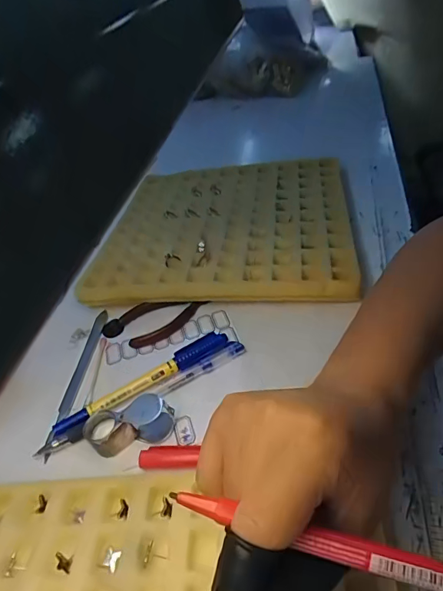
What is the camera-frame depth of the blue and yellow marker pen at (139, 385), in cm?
31.9
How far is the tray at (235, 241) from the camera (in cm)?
46.1
